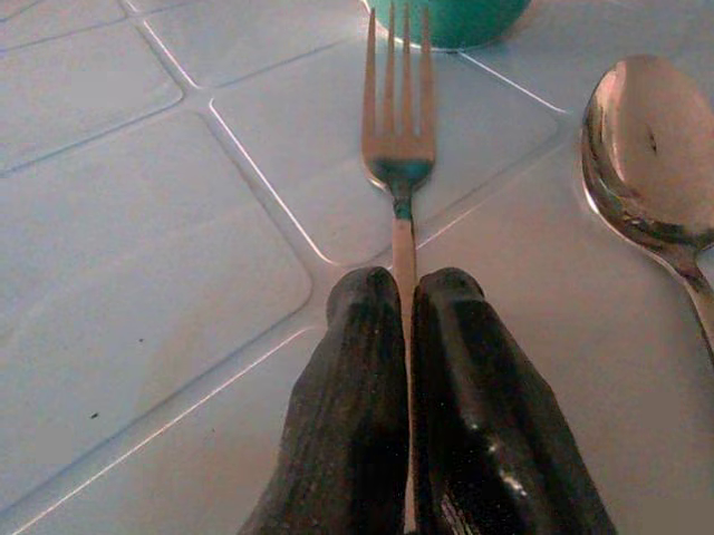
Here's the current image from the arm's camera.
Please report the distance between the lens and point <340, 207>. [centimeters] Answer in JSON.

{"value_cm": 12.8}

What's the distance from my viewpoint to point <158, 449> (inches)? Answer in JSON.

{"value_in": 3.6}

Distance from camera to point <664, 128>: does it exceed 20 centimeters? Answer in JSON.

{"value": false}

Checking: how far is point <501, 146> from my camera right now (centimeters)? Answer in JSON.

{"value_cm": 14.7}

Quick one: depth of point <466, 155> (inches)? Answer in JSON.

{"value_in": 5.7}

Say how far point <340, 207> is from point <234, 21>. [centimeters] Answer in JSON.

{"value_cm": 13.9}

